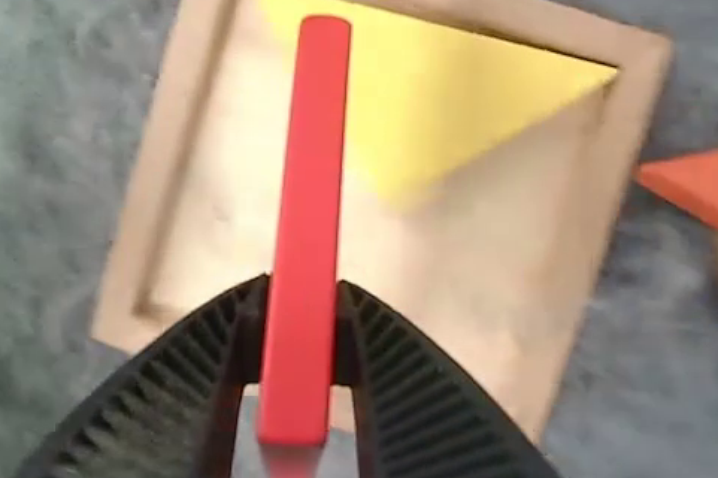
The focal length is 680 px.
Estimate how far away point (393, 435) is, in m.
0.090
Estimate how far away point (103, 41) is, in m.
0.197
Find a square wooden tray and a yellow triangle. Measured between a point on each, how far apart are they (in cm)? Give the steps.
Square wooden tray: at (490, 263), depth: about 18.4 cm
Yellow triangle: at (441, 94), depth: about 17.5 cm
Offset across the image: about 4.7 cm
Depth offset = 18.4 - 17.5 = 0.9 cm
Straight-line distance = sqrt(offset across the image^2 + depth offset^2) = sqrt(4.7^2 + 0.9^2) = 4.8 cm
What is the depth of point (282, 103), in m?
0.187
